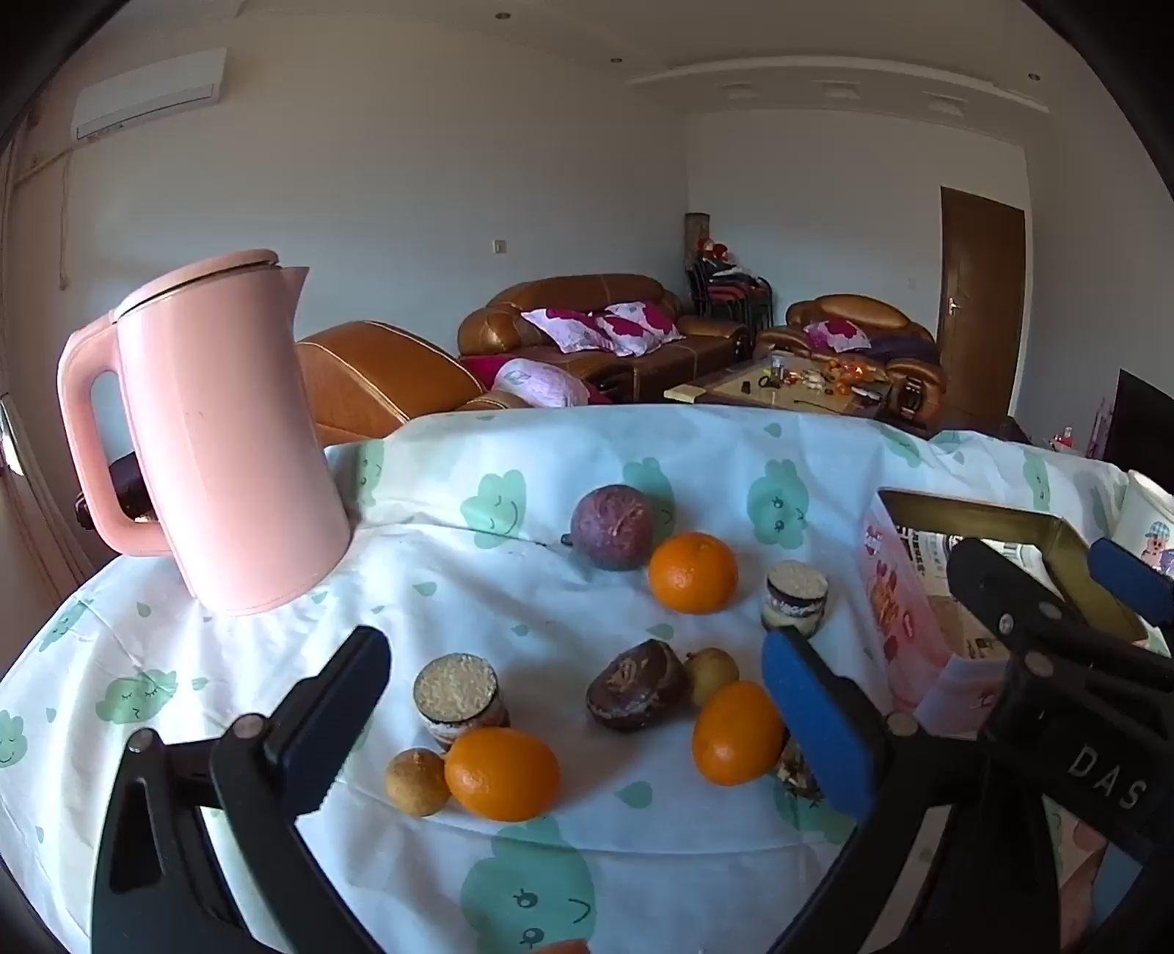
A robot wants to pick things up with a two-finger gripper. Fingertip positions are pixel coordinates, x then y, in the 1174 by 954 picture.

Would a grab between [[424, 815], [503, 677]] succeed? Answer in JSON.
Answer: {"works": false, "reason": "blocked"}

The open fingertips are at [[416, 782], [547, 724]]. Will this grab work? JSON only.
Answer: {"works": true}

